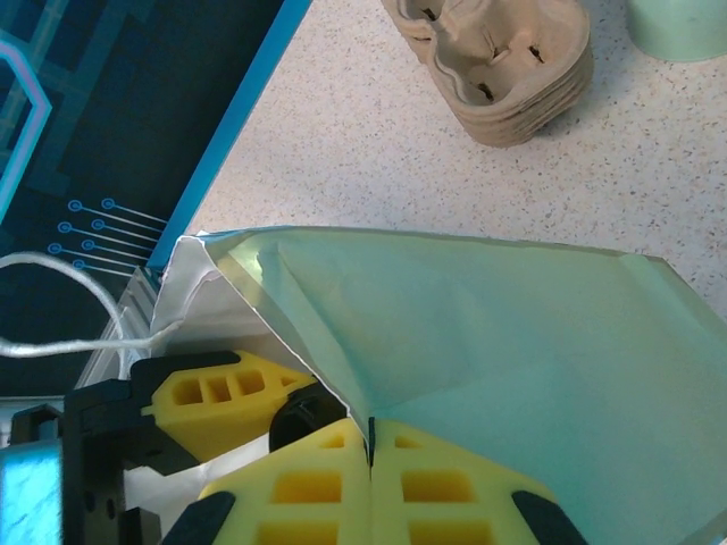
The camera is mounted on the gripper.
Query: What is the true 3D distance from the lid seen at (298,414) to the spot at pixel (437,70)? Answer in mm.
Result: 292 millimetres.
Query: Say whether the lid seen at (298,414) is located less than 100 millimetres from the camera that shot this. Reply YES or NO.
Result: NO.
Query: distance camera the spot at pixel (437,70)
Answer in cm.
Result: 35 centimetres.
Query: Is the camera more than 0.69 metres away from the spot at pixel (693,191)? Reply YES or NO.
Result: NO.
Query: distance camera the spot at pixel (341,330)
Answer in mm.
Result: 100 millimetres.
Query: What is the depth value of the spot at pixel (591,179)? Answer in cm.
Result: 36 centimetres.
